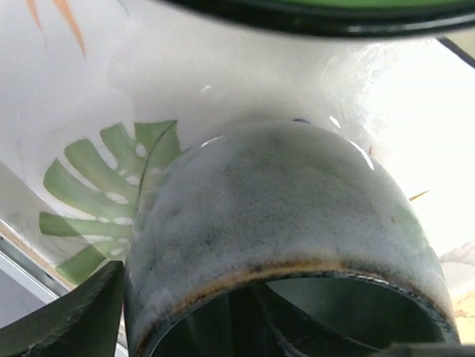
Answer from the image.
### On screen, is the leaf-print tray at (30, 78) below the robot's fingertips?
No.

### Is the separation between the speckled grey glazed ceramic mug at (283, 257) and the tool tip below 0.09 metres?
yes

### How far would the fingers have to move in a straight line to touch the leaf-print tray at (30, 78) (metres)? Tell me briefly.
Measured at the fingertips, my distance to the leaf-print tray at (30, 78) is 0.091 metres.

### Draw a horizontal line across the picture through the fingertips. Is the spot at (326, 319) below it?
Yes.

